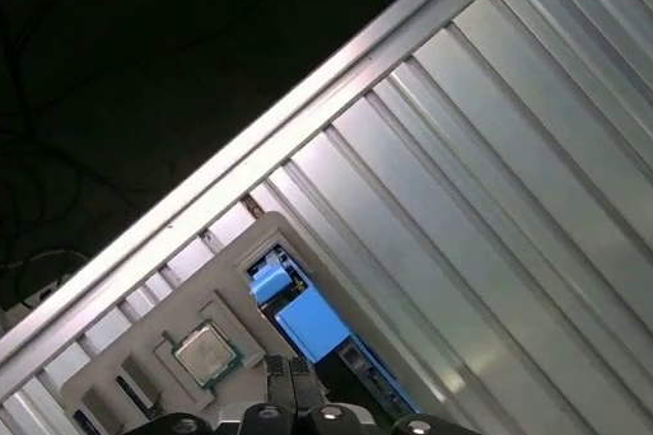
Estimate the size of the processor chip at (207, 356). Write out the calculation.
True span ≈ 3.5 cm
Opposite edges: (189, 336), (223, 374)
Apparent span = √((223 − 189)² + (374 − 336)²) = 51 px
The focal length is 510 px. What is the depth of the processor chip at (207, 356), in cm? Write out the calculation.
Distance = focal length × true span / apparent span = 510 × 3.5 / 51 = 35.0 cm
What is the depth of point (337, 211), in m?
0.37
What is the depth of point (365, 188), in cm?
37.0
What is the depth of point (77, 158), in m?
1.20
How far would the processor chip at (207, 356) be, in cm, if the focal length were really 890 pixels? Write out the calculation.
Distance = focal length × true span / apparent span = 890 × 3.5 / 51 = 61.1 cm
